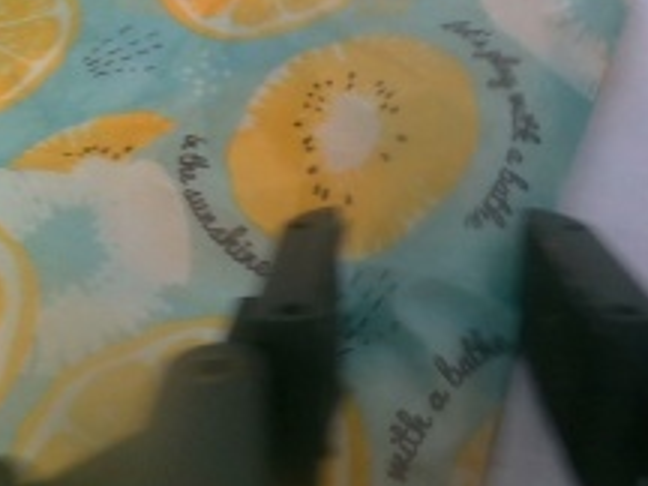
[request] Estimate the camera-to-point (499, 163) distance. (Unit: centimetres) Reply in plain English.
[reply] From where the picture was taken, point (499, 163) is about 11.7 cm away.
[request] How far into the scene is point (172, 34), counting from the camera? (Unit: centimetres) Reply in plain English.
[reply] The camera is separated from point (172, 34) by 14.6 cm.
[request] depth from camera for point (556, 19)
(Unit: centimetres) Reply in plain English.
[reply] The distance from the camera to point (556, 19) is 13.6 cm.
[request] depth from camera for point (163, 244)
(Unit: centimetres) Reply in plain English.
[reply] Point (163, 244) sits 11.8 cm from the camera.
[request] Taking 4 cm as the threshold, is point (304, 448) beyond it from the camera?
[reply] yes
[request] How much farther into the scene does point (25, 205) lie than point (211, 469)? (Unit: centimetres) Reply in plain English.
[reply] Along the optical axis, point (25, 205) is offset behind point (211, 469) by 6.5 cm.
